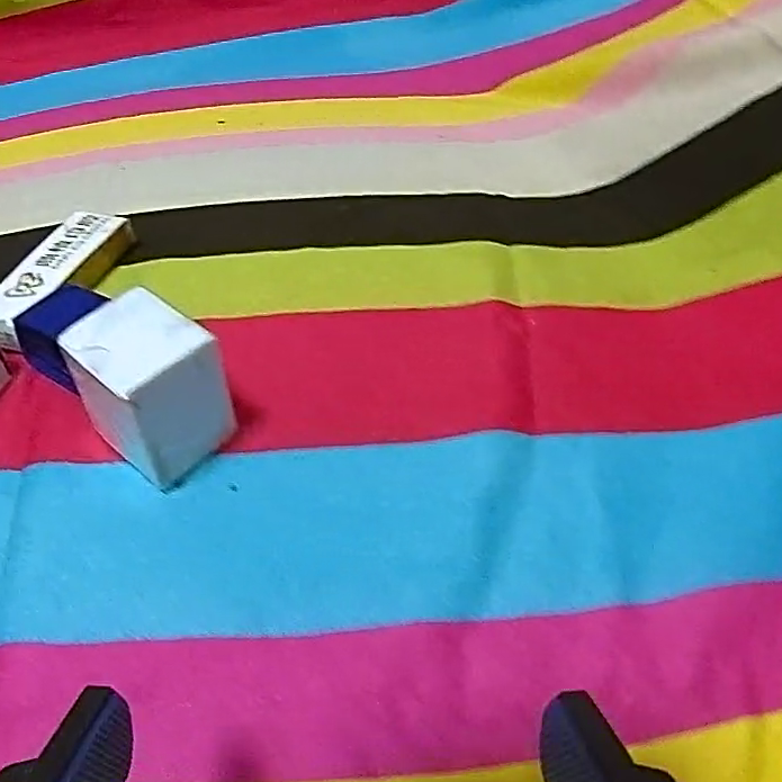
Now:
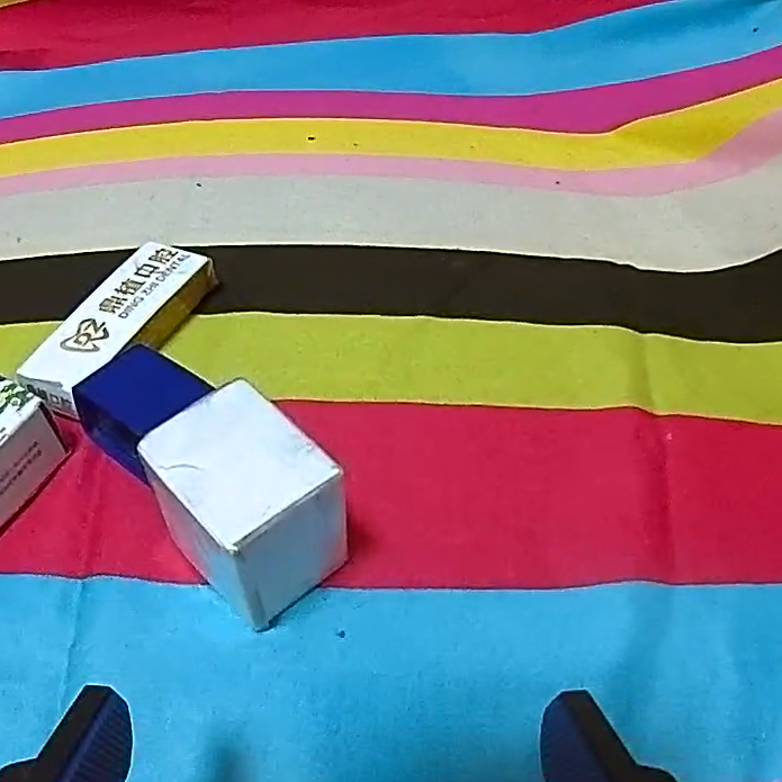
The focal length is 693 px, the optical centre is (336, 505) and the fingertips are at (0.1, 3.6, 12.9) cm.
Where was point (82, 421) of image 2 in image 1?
[23, 350]
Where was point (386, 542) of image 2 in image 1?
[275, 416]
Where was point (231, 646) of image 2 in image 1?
[142, 505]
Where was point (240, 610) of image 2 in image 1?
[149, 475]
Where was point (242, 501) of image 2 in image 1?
[135, 364]
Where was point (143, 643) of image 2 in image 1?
[70, 510]
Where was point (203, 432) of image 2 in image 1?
[107, 321]
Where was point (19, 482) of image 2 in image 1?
out of view
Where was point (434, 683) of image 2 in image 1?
[317, 519]
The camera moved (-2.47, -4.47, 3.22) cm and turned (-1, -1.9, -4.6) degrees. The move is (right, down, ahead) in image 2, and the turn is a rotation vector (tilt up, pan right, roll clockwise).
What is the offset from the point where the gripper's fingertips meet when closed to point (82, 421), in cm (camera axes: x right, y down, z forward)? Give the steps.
Match in image 1: (23, 350)
Lens distortion: too large to triangulate
Depth ≈ 20.4 cm
Right of the camera ≈ -7.9 cm
Down from the camera ≈ -2.6 cm
Offset = (right, down, depth) − fingertips = (-7.9, -2.6, 20.4) − (0.1, 3.6, 12.9) = (-8.0, -6.2, 7.5) cm
Between the fingers? no
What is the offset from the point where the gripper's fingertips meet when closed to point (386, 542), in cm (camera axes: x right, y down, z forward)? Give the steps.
Match in image 1: (275, 416)
Lens distortion: small
Without the rotation = (275, 416) rotated by (1, 1.9, 4.6) degrees = (306, 400)
Shift in y = 400 − 542 = -142 px
Pixels from centre = 400 − 505 = -105 px
Depth = (focal length × move down − pixels from centre × move ahead) ÷ shift = (693 × (-4.47) − (-105) × 3.22) ÷ (-142) = (-3097.71 − (-338.1)) ÷ (-142) = -2759.61 ÷ (-142) = 19.4 cm
Right of the camera = (x − centre x) × depth ÷ focal length = (386 − 336) × 19.4 ÷ 693 = 1.4 cm
Down from the camera = (y − centre y) × depth ÷ focal length = (542 − 505) × 19.4 ÷ 693 = 1.0 cm
Offset = (right, down, depth) − fingertips = (1.4, 1.0, 19.4) − (0.1, 3.6, 12.9) = (1.3, -2.6, 6.5) cm
Between the fingers? no
